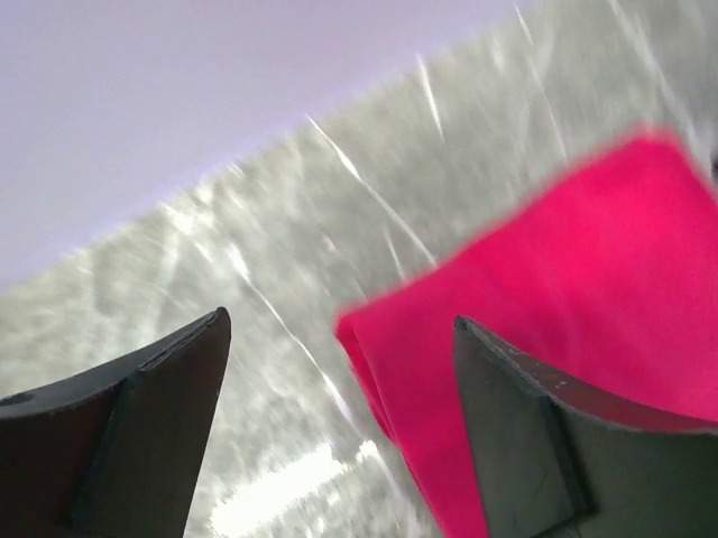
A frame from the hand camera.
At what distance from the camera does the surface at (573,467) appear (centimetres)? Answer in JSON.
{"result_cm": 6.6}
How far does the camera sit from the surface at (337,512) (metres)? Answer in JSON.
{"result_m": 0.240}
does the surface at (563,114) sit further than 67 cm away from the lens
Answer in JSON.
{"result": false}
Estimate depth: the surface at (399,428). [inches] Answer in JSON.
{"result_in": 8.7}
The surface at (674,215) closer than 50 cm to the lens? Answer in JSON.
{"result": true}
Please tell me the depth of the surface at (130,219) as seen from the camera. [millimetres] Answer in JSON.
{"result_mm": 319}
